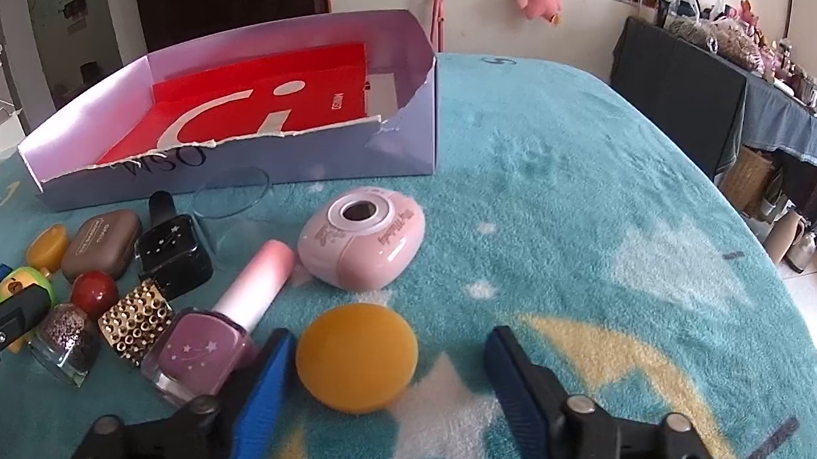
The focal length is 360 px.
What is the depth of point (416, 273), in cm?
14.9
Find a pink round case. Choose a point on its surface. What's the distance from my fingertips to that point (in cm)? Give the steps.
Where the fingertips would meet: pixel (392, 341), depth ≈ 12.9 cm
Pink round case: pixel (360, 240), depth ≈ 13.2 cm
Forward = object depth − fingertip depth = 13.2 − 12.9 = 0.3 cm
Right of the fingertips ≈ -1.2 cm
Down from the fingertips ≈ -3.7 cm
Straight-line distance = √(forward² + right² + down²) = √(0.3² + (-1.2)² + (-3.7)²) = 3.9 cm
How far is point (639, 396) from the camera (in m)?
0.098
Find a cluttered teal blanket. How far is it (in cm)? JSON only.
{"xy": [573, 230], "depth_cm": 16.3}
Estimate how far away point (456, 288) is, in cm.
14.2
